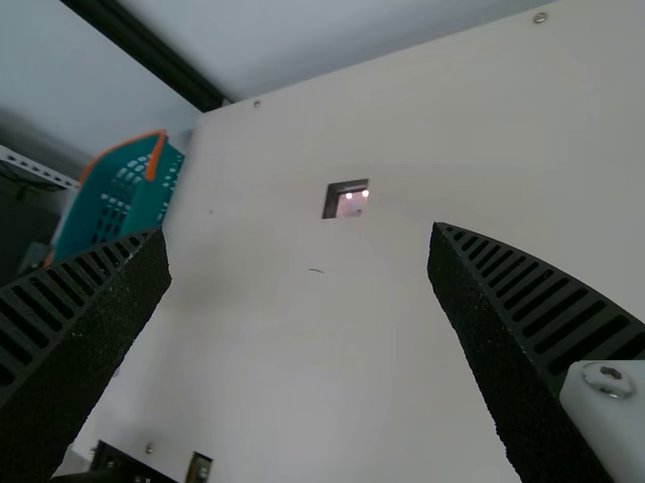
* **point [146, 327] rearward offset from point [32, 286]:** 56.1 cm
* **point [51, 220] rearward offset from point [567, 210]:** 83.7 cm
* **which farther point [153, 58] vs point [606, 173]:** point [153, 58]
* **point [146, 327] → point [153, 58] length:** 45.6 cm
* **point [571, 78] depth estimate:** 39.4 cm
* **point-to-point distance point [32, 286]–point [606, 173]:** 41.6 cm
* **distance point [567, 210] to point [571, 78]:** 14.5 cm
